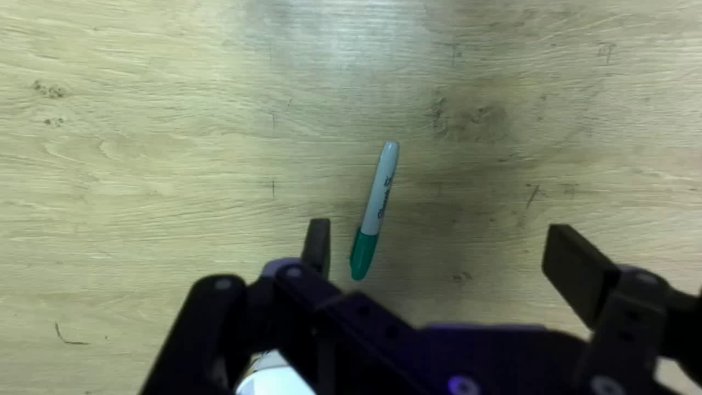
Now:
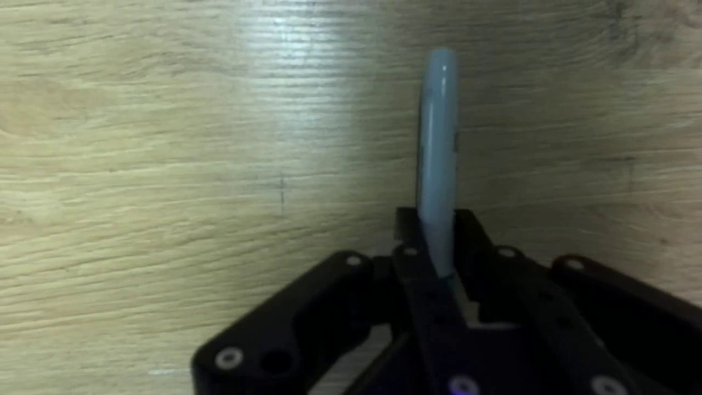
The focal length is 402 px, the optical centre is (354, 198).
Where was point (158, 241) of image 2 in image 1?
[217, 207]
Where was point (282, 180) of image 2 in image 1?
[273, 183]
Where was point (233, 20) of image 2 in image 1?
[250, 110]
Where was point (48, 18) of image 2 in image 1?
[164, 106]
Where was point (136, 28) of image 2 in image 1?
[205, 112]
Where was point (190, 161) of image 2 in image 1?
[231, 173]
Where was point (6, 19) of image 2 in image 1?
[145, 106]
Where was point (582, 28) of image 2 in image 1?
[419, 121]
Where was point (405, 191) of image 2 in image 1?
[331, 191]
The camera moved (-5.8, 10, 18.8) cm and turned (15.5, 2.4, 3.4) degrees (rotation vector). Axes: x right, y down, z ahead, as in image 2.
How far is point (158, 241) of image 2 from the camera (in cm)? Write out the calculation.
In image 1: (217, 207)
Lens distortion: small
Corrected for the turn = (217, 207) rotated by (-15.5, -2.4, -3.4) degrees = (195, 330)
Parallax in y = 330 − 241 = 89 px
Pixels from centre = 330 − 198 = 132 px
Depth = (focal length × move down − pixels from centre × move ahead) ÷ parallax = (402 × 10 − 132 × 18.8) ÷ 89 = (4020 − 2481.6) ÷ 89 = 1538.4 ÷ 89 = 17.3 cm
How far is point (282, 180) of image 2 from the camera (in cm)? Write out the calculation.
In image 1: (273, 183)
Lens distortion: small
Corrected for the turn = (273, 183) rotated by (-15.5, -2.4, -3.4) degrees = (255, 299)
Parallax in y = 299 − 180 = 119 px
Pixels from centre = 299 − 198 = 101 px
Depth = (focal length × move down − pixels from centre × move ahead) ÷ parallax = (402 × 10 − 101 × 18.8) ÷ 119 = (4020 − 1898.8) ÷ 119 = 2121.2 ÷ 119 = 17.8 cm
